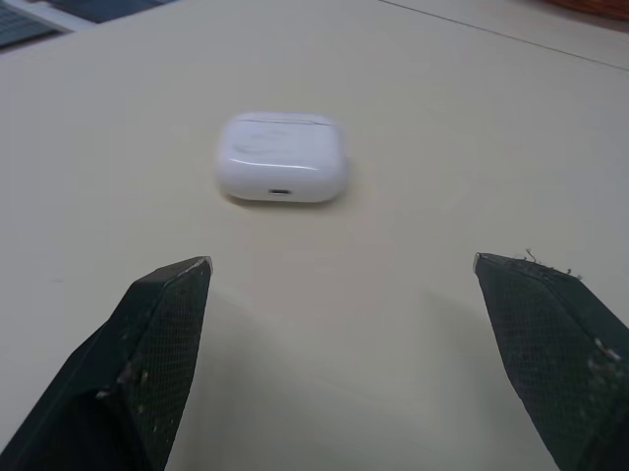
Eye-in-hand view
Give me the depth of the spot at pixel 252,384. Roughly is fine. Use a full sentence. Seen from the camera, the spot at pixel 252,384 lies at a depth of 10 cm.
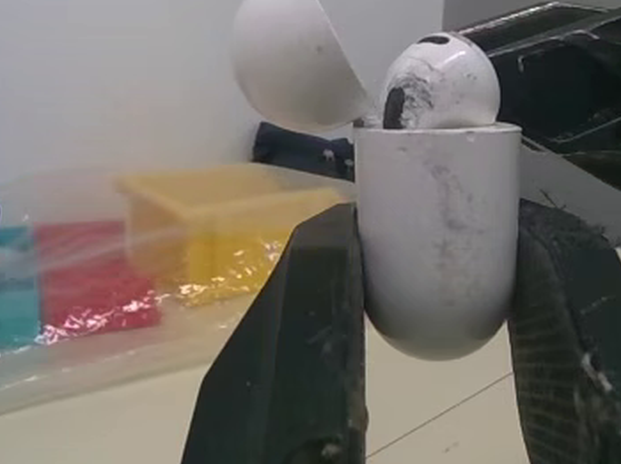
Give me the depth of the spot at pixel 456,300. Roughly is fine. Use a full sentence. Seen from the camera, the spot at pixel 456,300 lies at a depth of 8 cm.
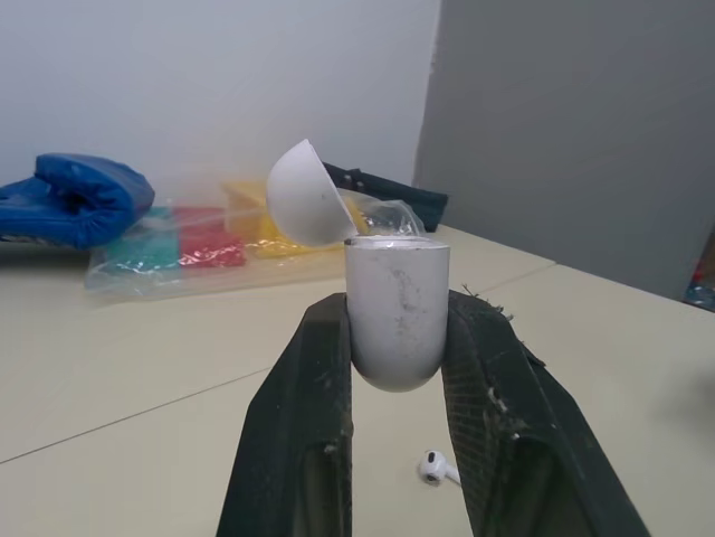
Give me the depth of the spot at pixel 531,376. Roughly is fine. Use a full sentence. Seen from the camera, the spot at pixel 531,376 lies at a depth of 7 cm.
